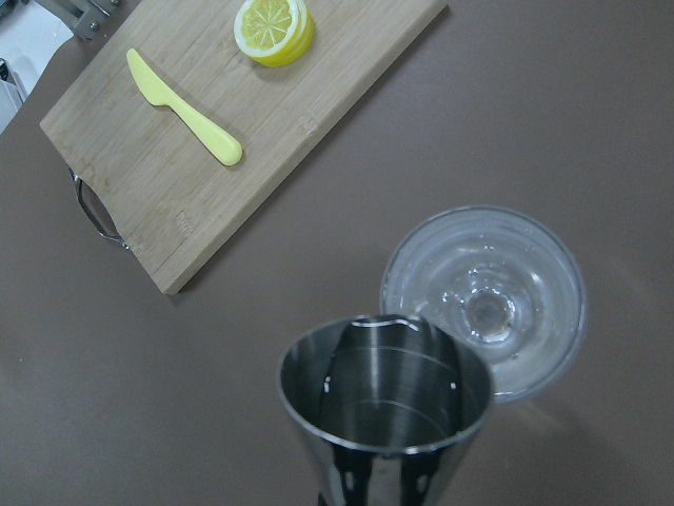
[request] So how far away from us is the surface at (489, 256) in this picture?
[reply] 18.6 centimeters.
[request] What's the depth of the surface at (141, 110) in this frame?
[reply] 44.6 centimeters.
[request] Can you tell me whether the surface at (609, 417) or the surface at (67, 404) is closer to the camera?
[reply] The surface at (609, 417).
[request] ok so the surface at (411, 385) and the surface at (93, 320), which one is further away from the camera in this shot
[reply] The surface at (93, 320).
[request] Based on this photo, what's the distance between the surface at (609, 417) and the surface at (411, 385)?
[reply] 20.0 centimeters.
